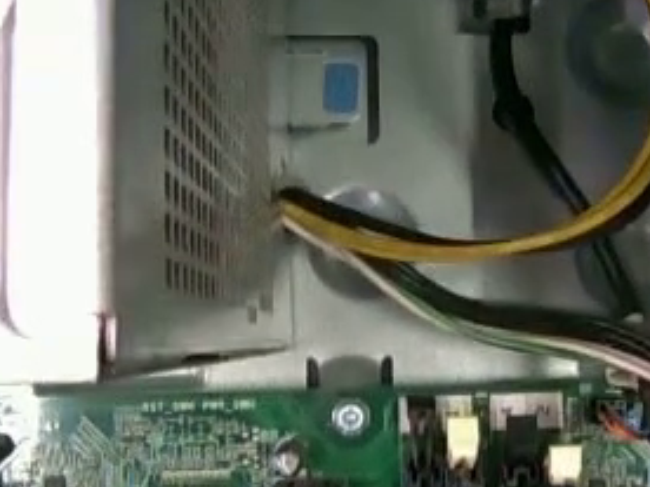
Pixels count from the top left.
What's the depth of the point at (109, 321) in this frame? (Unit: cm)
7.1 cm
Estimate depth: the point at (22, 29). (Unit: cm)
7.2 cm
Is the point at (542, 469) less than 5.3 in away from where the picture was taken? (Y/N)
N
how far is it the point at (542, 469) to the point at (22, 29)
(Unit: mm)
153 mm
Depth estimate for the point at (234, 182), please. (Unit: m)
0.137 m
